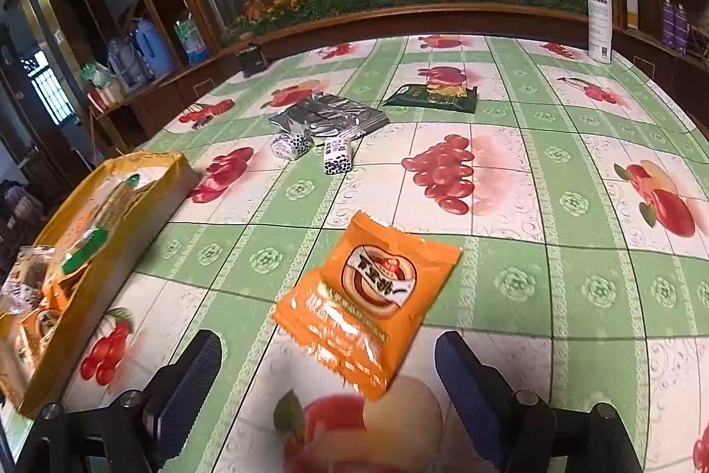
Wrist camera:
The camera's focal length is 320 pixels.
In 'the orange snack packet at [356, 310] is ___ the camera than the dark green packet at [413, 93]', which phrase, farther from or closer to, would make the sentence wrong?
farther from

Would the orange snack packet at [356, 310] take up more of the picture if it were relocated to the dark green packet at [413, 93]'s position?
no

